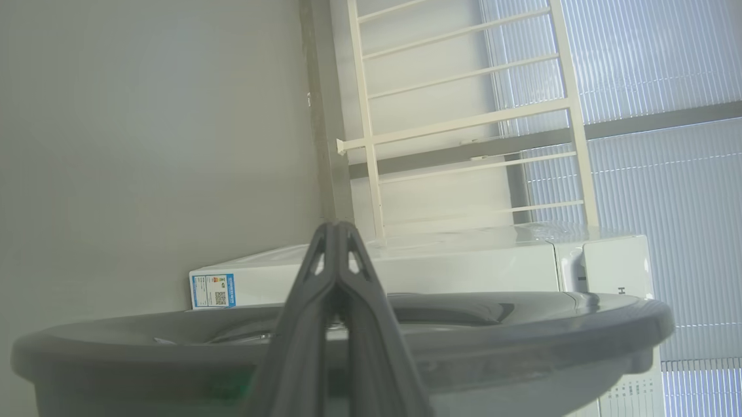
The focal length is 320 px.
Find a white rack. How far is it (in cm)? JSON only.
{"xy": [568, 105], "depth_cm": 95.8}
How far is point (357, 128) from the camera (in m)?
1.254
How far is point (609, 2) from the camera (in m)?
1.010
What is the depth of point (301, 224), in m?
1.043
